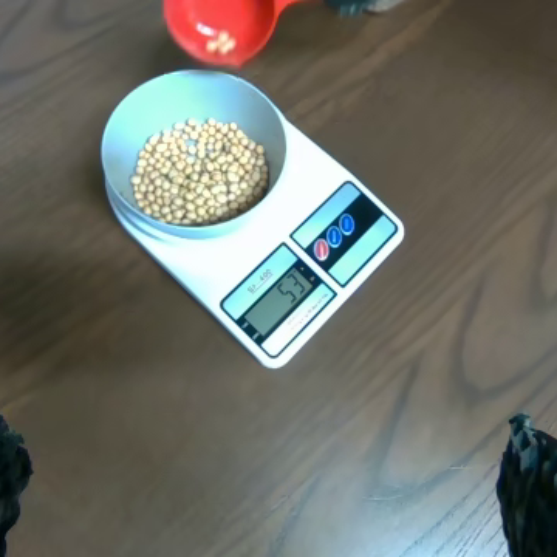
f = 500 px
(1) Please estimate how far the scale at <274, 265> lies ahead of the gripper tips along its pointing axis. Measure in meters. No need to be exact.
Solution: 0.26 m
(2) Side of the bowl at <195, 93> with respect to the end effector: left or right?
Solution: Left
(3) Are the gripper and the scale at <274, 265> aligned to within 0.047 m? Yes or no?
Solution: No
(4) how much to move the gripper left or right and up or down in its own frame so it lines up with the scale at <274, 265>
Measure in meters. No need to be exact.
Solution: Right: 0.01 m, then down: 0.08 m
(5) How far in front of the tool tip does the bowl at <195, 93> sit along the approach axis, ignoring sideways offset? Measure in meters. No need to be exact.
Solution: 0.31 m
